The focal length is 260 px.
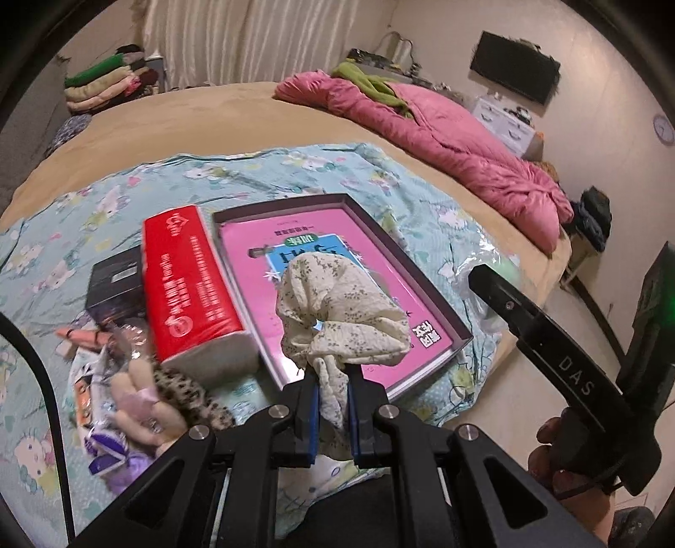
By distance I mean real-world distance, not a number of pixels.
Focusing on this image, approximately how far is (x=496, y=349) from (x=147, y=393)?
40.0cm

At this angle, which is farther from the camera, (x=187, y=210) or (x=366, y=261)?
(x=366, y=261)

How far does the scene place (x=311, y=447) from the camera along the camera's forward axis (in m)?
0.066

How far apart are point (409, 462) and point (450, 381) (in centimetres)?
26.1

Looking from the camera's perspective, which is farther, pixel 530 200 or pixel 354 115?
pixel 354 115

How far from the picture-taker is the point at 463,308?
348 mm

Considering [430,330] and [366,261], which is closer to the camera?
[430,330]

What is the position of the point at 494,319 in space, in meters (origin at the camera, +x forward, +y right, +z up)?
(0.158, 0.113, -0.017)

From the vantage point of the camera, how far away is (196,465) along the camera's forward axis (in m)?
0.049

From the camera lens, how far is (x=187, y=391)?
0.153 m

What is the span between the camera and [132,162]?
41.8 cm

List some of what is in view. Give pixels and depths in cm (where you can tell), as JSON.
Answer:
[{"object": "cream floral cloth pouch", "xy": [341, 312], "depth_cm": 11.3}, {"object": "red tissue pack", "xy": [185, 287], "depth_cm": 18.1}, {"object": "dark shallow box tray", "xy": [419, 277], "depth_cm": 33.6}, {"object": "pink book", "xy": [295, 252]}, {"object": "cartoon-print sheet", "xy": [252, 177], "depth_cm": 44.5}]

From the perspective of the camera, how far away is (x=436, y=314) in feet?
1.061

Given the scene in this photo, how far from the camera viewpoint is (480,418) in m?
0.761

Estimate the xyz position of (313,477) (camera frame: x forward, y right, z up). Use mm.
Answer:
(184, -19, -159)

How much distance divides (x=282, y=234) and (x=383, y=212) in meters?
0.182

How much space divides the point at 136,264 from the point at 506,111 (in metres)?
2.403

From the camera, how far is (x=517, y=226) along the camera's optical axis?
59.0 cm
